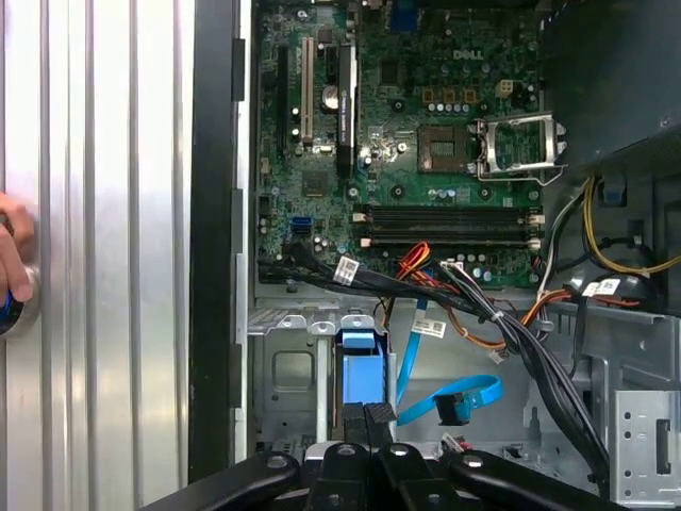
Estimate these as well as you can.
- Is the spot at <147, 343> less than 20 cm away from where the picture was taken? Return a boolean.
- False
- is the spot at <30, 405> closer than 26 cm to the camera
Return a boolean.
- False
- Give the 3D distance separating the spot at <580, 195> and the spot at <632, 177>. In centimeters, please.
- Approx. 5.3 cm
